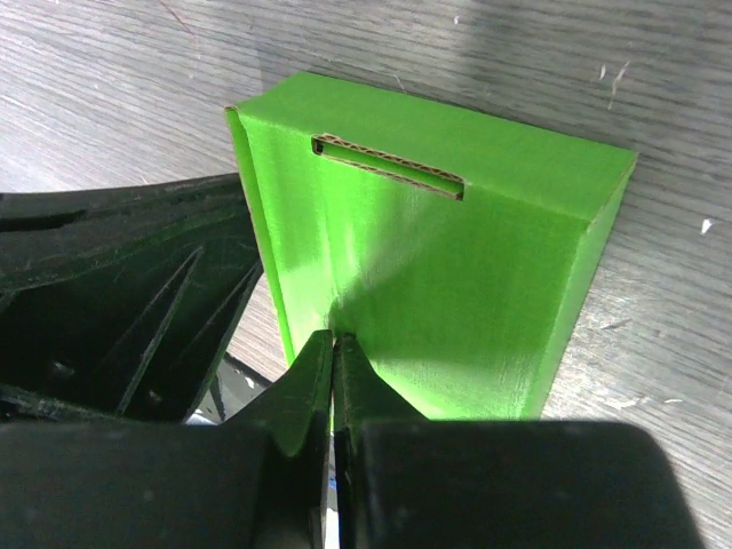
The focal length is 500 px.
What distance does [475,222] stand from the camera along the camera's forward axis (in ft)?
0.297

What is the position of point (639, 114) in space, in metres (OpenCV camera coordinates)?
(0.048, -0.028, 0.089)

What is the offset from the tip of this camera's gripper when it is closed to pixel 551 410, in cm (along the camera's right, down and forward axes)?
(6.6, 2.0, 0.0)

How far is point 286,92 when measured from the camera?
0.116 m

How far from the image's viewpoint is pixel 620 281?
0.111 m

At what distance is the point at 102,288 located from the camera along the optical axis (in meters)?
0.114

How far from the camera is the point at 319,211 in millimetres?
114

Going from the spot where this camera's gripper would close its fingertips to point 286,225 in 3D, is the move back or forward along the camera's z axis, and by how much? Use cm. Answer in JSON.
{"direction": "back", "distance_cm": 2.3}

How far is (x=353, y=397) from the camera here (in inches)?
3.58

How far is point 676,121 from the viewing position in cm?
8.7

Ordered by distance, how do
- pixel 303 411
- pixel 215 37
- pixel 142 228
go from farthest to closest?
pixel 215 37, pixel 142 228, pixel 303 411

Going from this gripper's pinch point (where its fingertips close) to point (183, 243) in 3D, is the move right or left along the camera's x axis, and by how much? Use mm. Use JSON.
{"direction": "left", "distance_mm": 37}

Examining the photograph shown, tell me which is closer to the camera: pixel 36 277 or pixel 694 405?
pixel 36 277

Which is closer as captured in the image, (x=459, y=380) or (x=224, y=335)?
(x=459, y=380)

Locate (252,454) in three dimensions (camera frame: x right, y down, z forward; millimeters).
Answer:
(-8, 13, 36)

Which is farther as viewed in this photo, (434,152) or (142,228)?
(142,228)

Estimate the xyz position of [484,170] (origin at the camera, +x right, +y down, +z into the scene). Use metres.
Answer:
(0.021, -0.018, 0.089)

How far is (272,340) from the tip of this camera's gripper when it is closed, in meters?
0.094

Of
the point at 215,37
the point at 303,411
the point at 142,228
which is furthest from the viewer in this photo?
the point at 215,37

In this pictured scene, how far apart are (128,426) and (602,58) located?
3.62 inches

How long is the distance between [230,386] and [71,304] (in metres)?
0.208

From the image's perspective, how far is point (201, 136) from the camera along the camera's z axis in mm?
169

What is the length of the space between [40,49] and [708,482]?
276 millimetres

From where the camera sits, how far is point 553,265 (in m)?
0.087

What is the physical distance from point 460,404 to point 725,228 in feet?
0.224

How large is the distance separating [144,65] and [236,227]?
0.241 feet

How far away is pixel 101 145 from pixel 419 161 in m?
0.184
